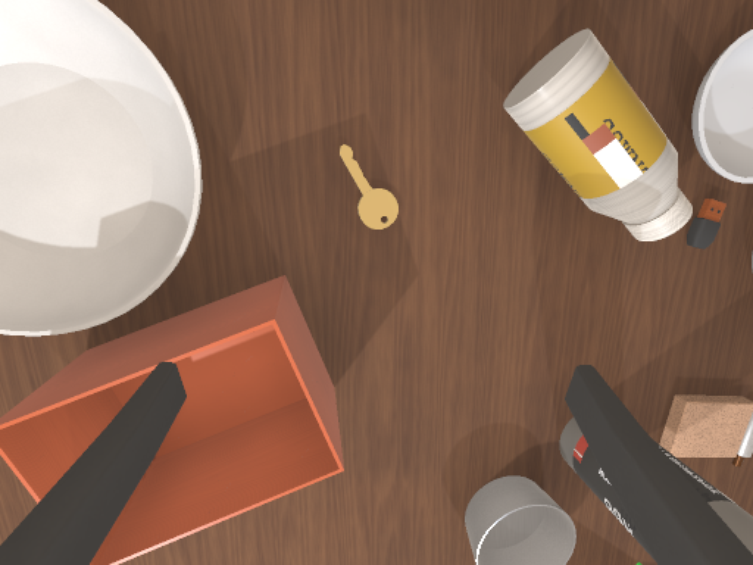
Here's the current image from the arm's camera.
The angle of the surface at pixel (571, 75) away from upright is 78 deg.
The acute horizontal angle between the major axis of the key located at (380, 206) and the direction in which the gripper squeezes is 51 deg.
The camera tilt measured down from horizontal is 73 deg.
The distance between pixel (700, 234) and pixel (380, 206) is 20 cm.
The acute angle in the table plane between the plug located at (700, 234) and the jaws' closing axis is 75 deg.
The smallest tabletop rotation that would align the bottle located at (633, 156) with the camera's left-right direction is 43 deg.
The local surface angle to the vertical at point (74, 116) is 90 deg.
